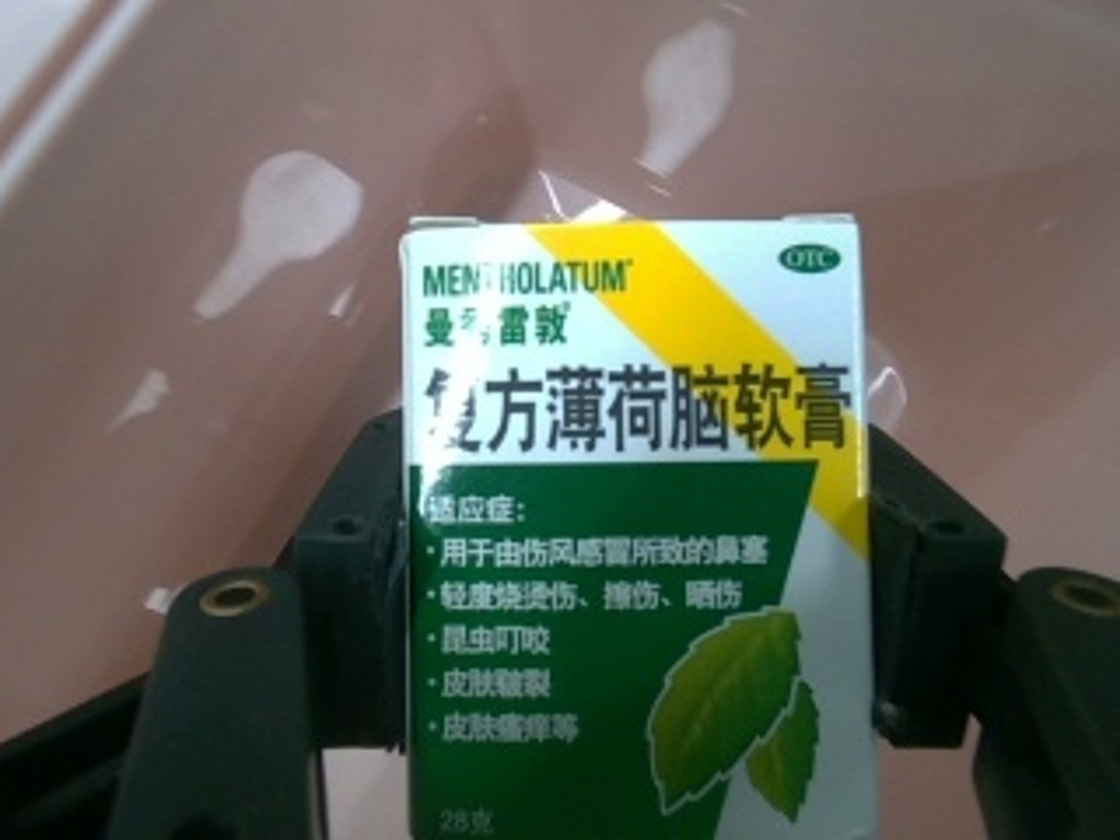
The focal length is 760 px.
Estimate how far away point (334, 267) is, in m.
0.185
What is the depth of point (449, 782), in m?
0.080
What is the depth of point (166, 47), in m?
0.116
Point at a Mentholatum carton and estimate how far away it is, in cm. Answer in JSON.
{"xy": [638, 526], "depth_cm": 8.1}
